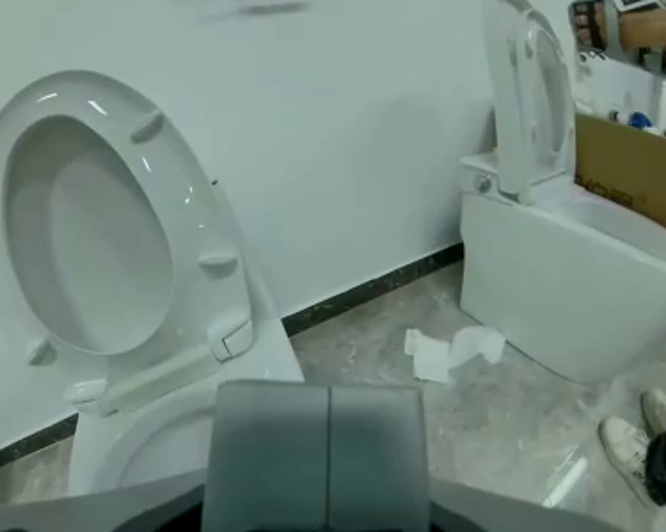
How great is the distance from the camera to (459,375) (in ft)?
2.260

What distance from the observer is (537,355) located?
65.7 cm

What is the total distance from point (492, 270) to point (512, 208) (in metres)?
0.196

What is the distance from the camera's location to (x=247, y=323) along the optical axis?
0.350 meters

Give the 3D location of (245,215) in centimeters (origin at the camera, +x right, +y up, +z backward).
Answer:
(-22.5, 13.8, -69.1)

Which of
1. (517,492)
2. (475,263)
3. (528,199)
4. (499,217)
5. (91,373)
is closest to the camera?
(91,373)

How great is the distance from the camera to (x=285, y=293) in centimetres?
84.9

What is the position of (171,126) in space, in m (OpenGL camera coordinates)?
(-0.184, 0.173, -0.278)

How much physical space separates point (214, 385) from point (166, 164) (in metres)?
0.291

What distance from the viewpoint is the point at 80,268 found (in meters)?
0.284

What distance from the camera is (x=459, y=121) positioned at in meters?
0.867

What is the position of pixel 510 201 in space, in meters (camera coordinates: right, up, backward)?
(0.427, 0.170, -0.605)

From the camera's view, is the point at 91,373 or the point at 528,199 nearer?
the point at 91,373

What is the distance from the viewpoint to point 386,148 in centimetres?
79.5

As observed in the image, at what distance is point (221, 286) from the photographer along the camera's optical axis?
33.5 centimetres

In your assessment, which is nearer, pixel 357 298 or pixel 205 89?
pixel 205 89

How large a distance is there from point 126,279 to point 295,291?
1.908 ft

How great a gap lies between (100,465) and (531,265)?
37.01 inches

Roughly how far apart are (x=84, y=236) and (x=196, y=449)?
1.259ft

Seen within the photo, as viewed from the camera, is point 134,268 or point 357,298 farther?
point 357,298

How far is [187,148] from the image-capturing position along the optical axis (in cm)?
28.8

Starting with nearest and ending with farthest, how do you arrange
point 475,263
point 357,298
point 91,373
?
point 91,373 → point 475,263 → point 357,298

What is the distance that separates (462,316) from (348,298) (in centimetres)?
40.6
